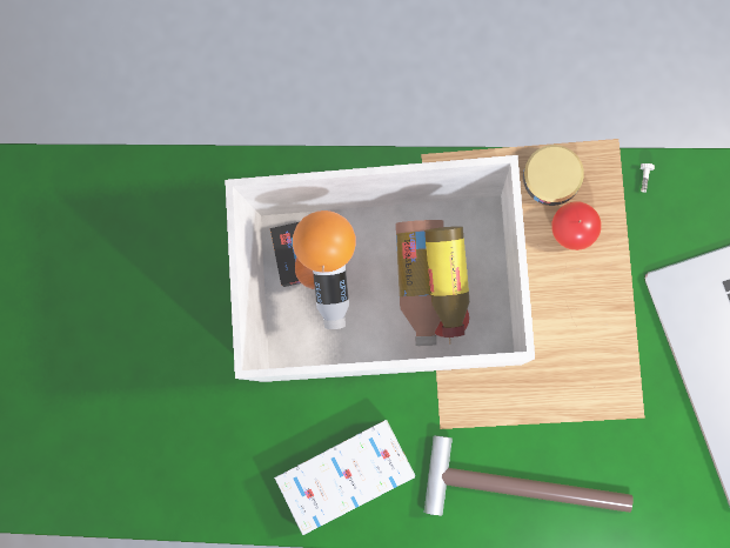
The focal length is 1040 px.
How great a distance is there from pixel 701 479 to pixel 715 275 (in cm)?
28.9

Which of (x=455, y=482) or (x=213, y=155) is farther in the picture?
(x=213, y=155)

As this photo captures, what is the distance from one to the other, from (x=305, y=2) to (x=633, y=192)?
126.8 cm

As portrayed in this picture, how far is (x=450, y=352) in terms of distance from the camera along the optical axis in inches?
60.02

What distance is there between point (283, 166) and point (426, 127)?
964mm

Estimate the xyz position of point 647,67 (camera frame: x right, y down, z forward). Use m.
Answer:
(0.663, -0.485, 2.466)

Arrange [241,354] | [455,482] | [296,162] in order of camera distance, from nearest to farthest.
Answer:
[241,354] < [455,482] < [296,162]

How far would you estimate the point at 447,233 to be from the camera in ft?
4.49

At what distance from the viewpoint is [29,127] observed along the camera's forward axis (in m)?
2.56

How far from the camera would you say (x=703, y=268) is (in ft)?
4.94

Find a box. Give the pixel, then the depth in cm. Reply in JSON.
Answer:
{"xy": [345, 476], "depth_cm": 147.6}

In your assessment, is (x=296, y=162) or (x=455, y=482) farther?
(x=296, y=162)

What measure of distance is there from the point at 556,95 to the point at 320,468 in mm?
1320

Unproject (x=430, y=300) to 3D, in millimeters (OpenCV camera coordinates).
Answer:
(90, 36, 1421)

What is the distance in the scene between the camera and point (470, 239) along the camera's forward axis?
154.3 centimetres

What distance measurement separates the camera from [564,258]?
1.53 meters

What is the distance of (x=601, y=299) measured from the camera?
1521 mm

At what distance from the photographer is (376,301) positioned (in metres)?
1.54

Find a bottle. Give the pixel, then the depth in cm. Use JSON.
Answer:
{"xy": [448, 278], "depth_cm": 137.6}
